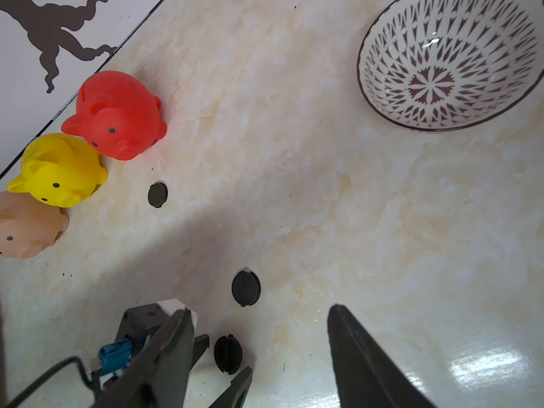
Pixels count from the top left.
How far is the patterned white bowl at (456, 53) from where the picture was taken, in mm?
207 millimetres

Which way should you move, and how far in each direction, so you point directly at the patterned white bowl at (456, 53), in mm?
168 millimetres to the right, 90 millimetres up

